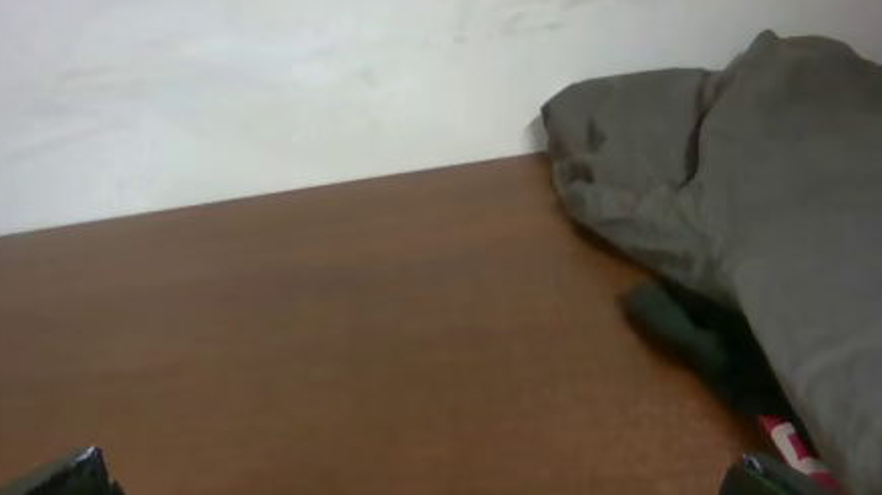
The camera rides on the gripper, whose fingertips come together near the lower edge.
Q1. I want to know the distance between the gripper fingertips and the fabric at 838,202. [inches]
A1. about 14.2 inches

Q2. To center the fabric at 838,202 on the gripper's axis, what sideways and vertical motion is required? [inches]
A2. 9.2 inches to the right and 2.3 inches down

